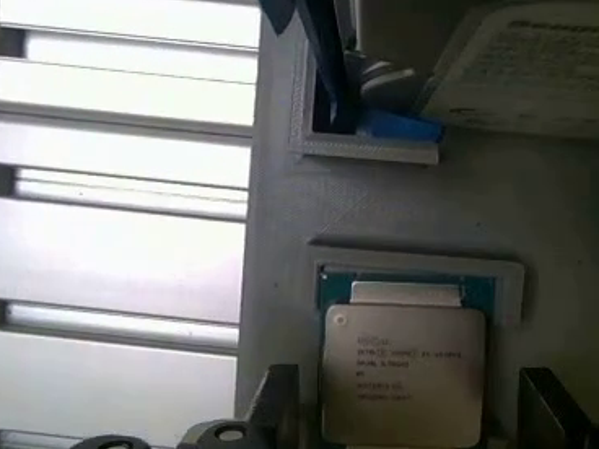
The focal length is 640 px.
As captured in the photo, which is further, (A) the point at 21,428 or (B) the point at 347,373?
(A) the point at 21,428

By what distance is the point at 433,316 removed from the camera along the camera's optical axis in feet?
0.535

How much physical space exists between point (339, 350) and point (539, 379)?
0.167ft

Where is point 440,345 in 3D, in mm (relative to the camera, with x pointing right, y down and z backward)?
(36, 31, -163)

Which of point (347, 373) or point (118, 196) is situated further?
point (118, 196)

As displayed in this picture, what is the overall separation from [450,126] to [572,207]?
0.135 ft

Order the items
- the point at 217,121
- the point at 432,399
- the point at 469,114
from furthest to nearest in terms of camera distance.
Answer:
the point at 217,121 > the point at 432,399 > the point at 469,114

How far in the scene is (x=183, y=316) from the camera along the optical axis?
7.52 inches

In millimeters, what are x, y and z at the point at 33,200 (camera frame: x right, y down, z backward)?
(-78, -7, -194)

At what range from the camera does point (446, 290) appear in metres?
0.165

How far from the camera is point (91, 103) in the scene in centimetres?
18.9

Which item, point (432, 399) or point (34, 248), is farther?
point (34, 248)

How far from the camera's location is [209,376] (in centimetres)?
19.2

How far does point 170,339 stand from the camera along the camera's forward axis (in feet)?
0.634

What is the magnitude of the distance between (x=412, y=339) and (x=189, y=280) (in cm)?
6.7

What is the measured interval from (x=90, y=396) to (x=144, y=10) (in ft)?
0.373

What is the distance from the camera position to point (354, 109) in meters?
0.144

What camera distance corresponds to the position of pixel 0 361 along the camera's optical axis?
0.651 ft

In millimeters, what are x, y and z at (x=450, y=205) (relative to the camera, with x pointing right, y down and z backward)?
(41, -5, -173)

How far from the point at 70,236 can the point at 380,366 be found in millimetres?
97

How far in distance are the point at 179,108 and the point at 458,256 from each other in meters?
0.089

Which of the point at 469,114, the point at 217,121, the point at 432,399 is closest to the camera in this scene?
the point at 469,114

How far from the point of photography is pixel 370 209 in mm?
175
